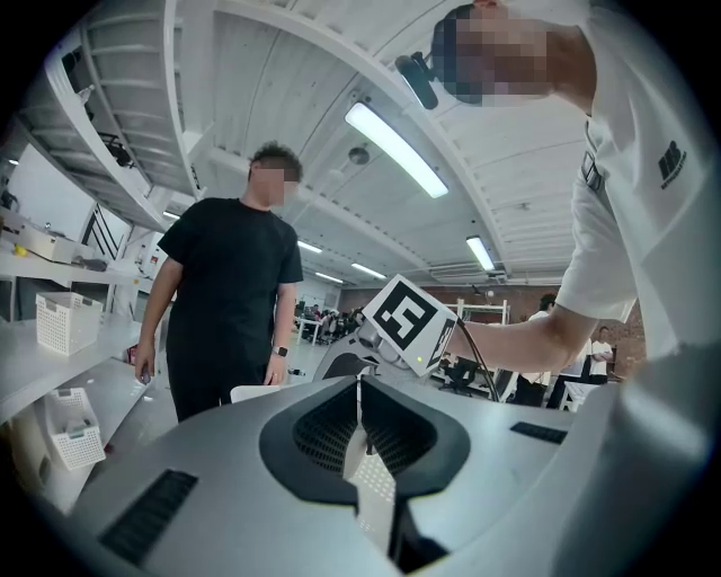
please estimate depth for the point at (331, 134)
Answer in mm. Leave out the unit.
1459

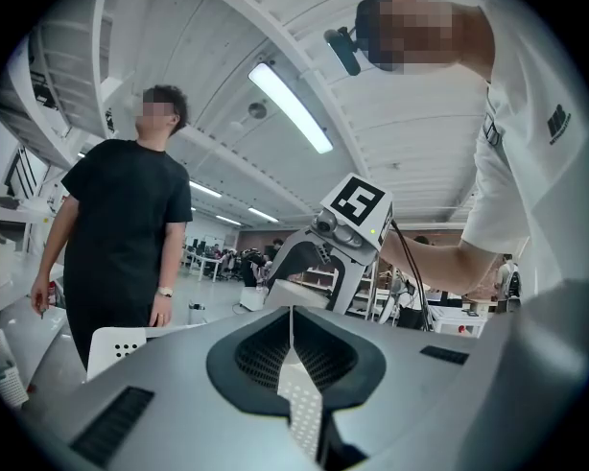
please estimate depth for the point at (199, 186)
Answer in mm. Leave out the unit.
3046

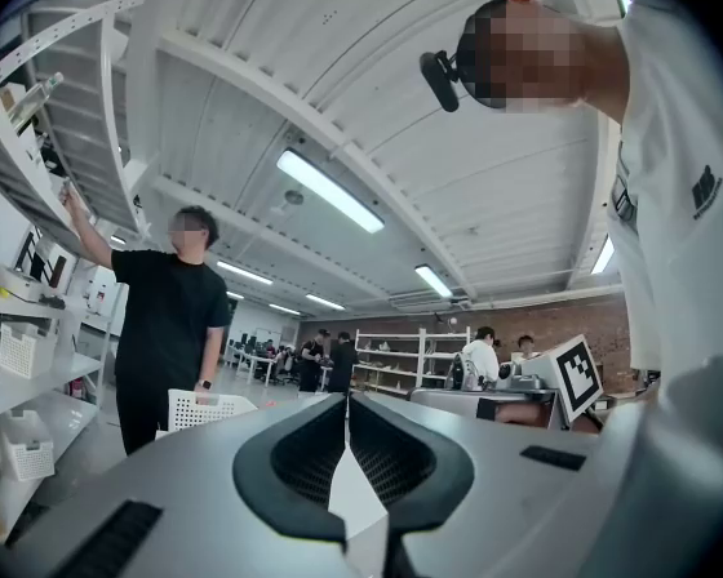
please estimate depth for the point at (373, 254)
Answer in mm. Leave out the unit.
3382

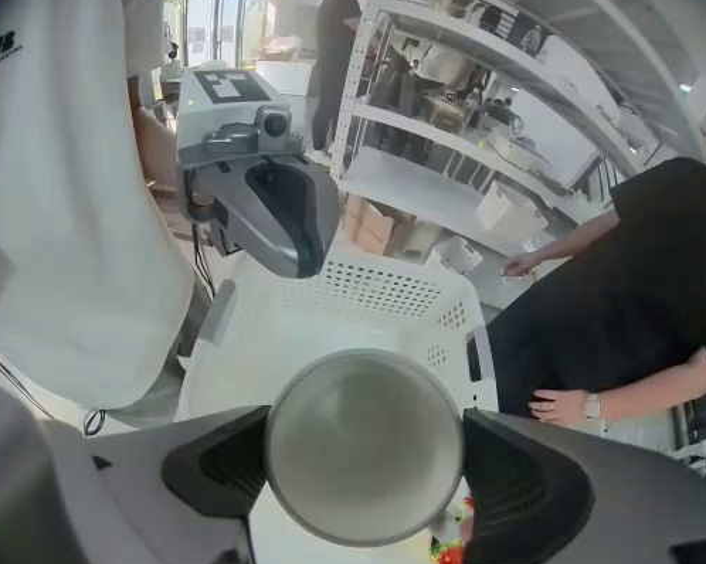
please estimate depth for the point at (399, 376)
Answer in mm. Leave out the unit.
75

